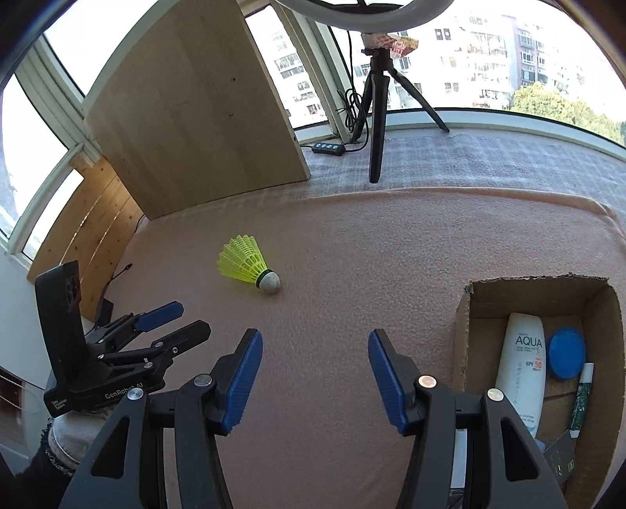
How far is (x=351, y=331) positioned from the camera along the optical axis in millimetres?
231

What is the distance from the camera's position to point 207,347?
288 millimetres

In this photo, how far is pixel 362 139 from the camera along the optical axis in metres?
0.40

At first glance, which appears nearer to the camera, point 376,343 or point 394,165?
point 376,343

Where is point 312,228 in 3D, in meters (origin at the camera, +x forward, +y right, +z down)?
(0.321, -0.002, -0.059)

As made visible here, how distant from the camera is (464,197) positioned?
254 mm

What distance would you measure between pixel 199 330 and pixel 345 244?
18.8 cm

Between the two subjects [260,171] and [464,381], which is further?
[260,171]

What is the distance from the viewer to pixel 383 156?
35.1 centimetres

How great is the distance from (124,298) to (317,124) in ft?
1.97

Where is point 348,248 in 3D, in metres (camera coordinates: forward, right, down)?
(0.282, 0.041, -0.027)

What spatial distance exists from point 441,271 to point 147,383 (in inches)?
10.82

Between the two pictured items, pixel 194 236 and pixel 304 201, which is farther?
pixel 194 236

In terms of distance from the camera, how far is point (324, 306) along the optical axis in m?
0.26

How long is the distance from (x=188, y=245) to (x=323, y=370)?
362 millimetres

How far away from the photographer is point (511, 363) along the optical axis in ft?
0.43

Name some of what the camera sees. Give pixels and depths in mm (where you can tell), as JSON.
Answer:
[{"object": "blue round lid", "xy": [566, 352]}, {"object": "green-and-white stick", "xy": [581, 396]}, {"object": "white AQUA tube", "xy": [522, 364]}, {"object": "cardboard box", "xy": [462, 337], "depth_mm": 140}, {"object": "black tripod", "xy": [378, 114], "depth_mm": 267}]

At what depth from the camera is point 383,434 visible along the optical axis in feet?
0.56
